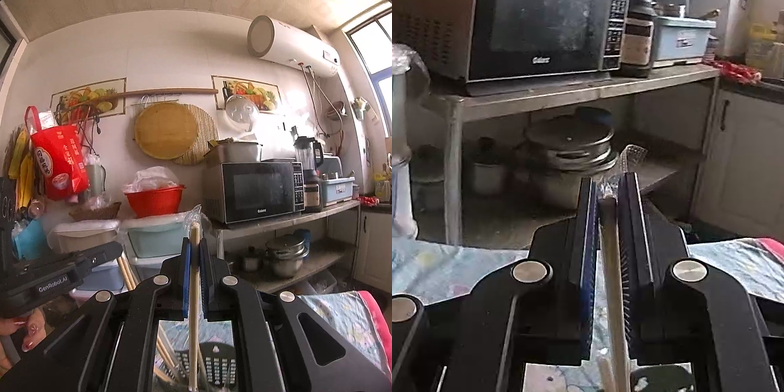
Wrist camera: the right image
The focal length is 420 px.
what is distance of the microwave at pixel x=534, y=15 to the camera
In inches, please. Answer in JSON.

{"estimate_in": 29.3}

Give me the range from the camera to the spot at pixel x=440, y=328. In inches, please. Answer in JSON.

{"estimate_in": 3.0}

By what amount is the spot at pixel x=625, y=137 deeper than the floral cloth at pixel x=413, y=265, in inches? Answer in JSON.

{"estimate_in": 44.3}

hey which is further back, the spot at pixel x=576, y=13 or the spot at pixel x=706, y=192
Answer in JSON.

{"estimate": "spot at pixel x=706, y=192"}

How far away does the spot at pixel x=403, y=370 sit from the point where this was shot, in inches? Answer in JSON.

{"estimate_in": 2.4}

